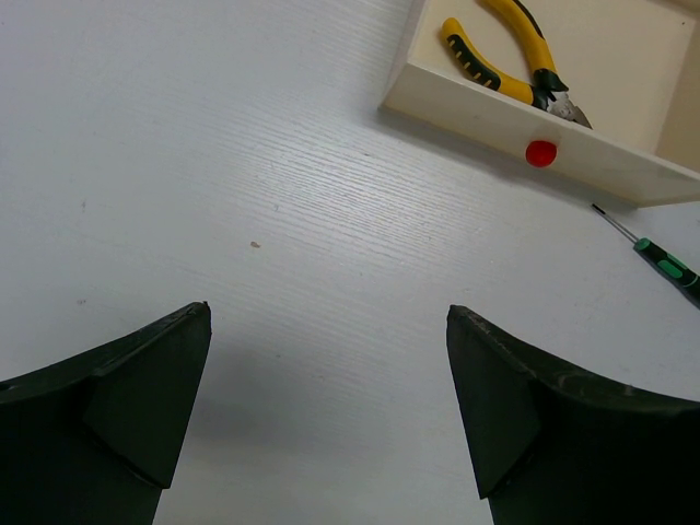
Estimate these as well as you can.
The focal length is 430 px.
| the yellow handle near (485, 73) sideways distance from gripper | right by 0.104m |
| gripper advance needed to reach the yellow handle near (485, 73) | 0.213m |
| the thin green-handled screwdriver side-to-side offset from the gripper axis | right by 0.258m |
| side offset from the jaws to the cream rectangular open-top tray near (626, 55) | right by 0.224m |
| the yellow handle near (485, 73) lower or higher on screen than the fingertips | higher |
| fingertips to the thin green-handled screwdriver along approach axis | 0.128m |
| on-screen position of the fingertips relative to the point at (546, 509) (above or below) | above |
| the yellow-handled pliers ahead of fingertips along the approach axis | 0.212m |
